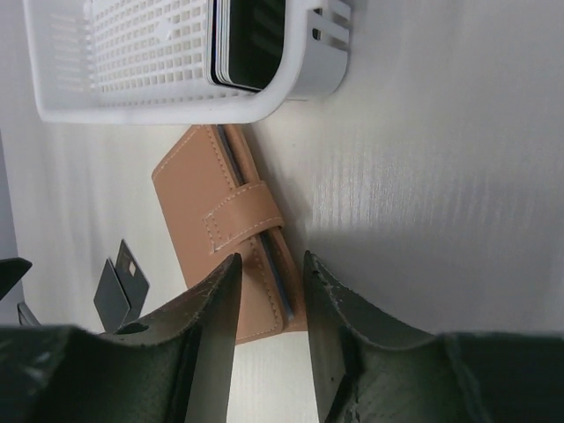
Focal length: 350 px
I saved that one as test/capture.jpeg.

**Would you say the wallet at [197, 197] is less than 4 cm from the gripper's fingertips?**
No

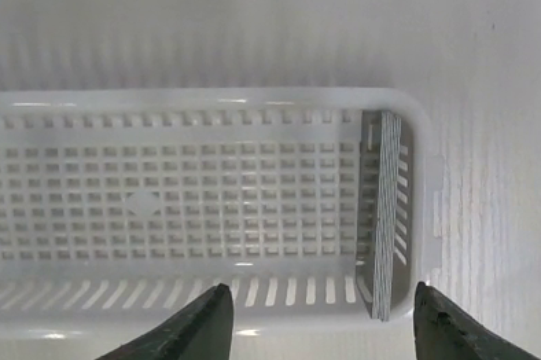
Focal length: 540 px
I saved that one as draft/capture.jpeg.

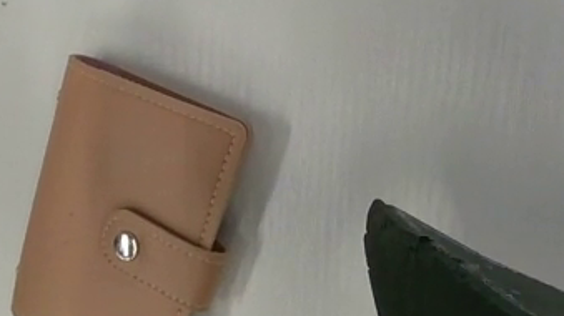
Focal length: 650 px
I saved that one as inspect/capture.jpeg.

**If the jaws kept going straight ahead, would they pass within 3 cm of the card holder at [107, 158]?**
No

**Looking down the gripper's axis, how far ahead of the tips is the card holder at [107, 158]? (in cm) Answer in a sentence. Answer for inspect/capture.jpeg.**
It's 5.5 cm.

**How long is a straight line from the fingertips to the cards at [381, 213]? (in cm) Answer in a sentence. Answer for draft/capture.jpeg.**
I estimate 12.9 cm.

